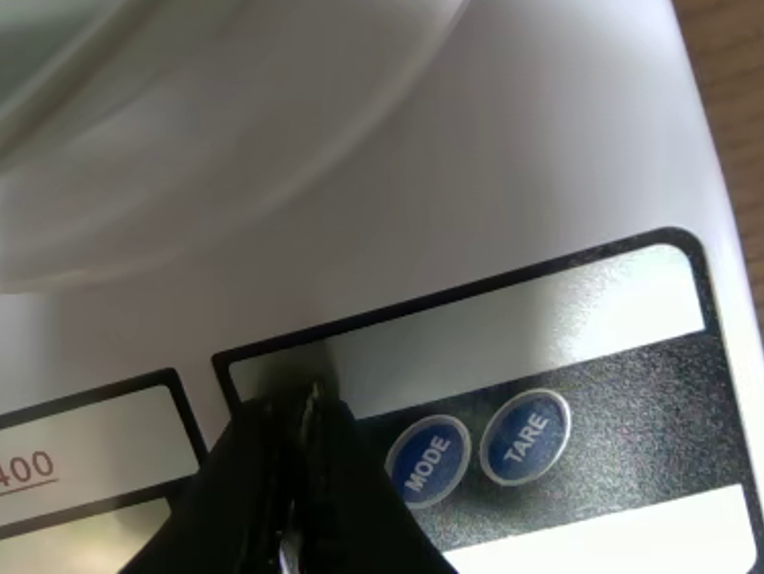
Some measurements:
How wide does the hand have to open to take the TARE button at 528,429? 1.5 cm.
Judging from the image, how far is the TARE button at 528,429 from the scale at 497,274? 2.3 cm.
